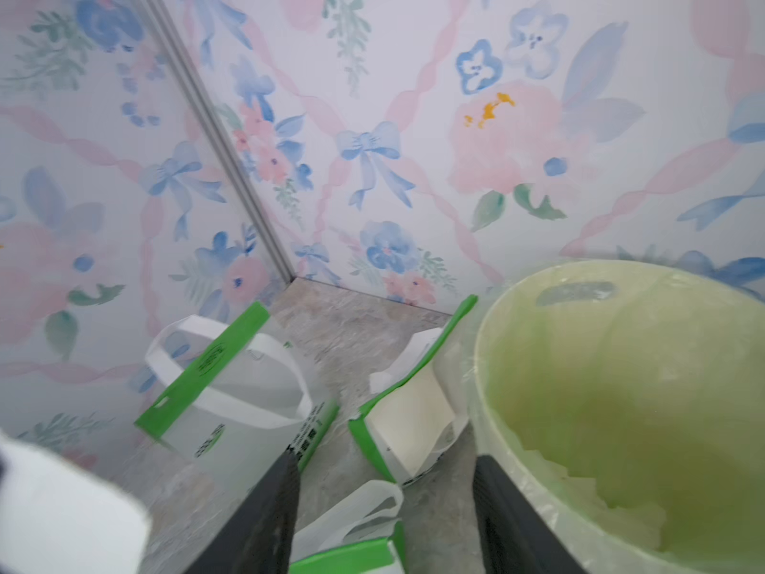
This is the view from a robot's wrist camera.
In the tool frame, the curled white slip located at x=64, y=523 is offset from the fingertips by 5.4 inches left, 2.1 inches down and 0.6 inches forward.
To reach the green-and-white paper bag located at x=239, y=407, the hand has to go left.
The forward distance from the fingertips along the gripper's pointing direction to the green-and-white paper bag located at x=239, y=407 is 9.8 inches.
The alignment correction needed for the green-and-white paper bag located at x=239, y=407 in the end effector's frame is 8.1 inches left and 9.2 inches down.
